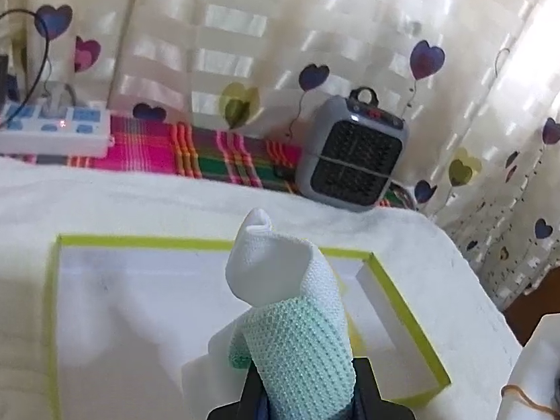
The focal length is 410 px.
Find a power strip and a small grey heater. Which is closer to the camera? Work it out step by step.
Power strip: pixel (66, 130), depth ≈ 37.0 cm
Small grey heater: pixel (354, 142), depth ≈ 45.9 cm
Depths: 37.0 < 45.9
Closer to the camera: power strip
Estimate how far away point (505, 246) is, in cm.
96.5
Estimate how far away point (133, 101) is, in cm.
46.5
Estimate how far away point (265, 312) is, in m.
0.10
